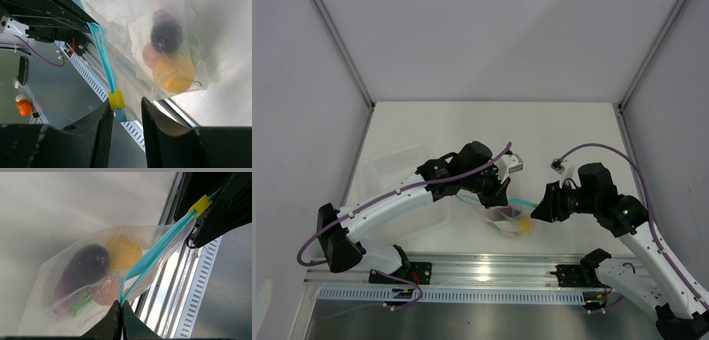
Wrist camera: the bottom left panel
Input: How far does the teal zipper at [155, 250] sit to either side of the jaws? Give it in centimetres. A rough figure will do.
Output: 3 right
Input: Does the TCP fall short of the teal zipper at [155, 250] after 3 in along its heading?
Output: no
